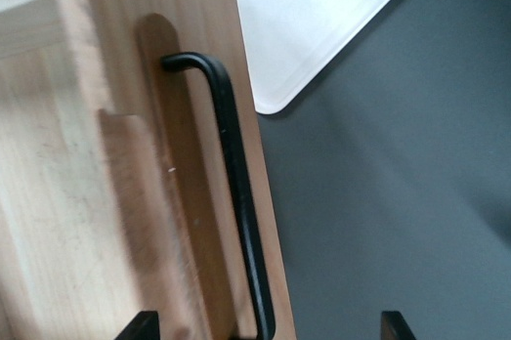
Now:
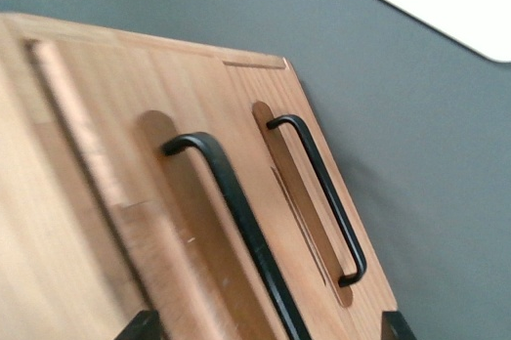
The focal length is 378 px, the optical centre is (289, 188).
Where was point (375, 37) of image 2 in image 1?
hidden
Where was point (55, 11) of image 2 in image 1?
out of view
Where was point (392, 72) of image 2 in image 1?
hidden
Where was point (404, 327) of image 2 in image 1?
on the gripper
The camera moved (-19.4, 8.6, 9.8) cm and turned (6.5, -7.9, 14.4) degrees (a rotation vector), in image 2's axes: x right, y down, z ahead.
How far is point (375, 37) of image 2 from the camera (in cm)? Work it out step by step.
Same point in image 1: hidden, so can't triangulate
Estimated depth ≈ 40.4 cm
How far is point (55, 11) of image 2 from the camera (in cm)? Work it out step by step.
Same point in image 1: out of view, so can't triangulate
Estimated depth ≈ 59.0 cm
